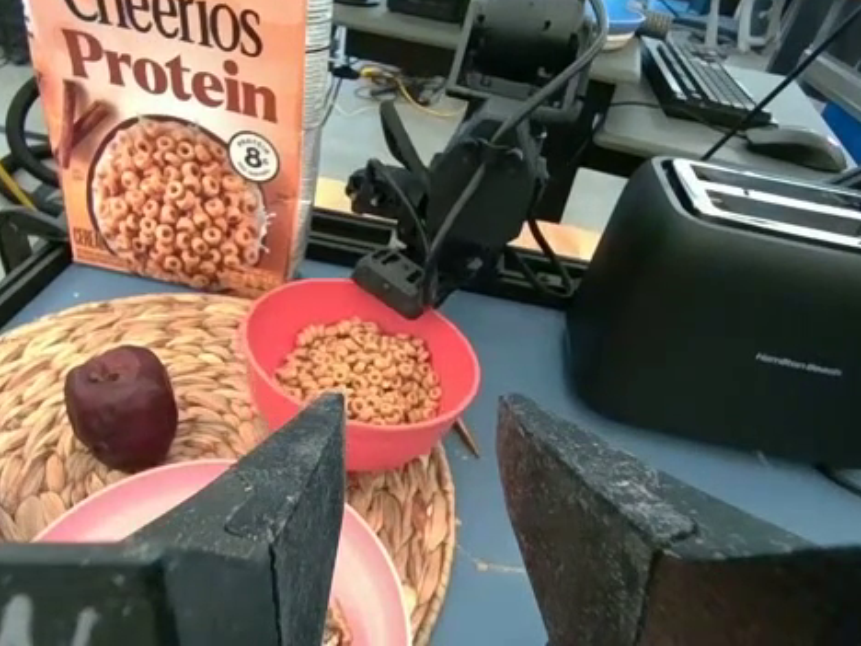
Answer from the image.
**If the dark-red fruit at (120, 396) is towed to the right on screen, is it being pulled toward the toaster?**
Yes.

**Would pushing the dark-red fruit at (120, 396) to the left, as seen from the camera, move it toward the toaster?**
No.

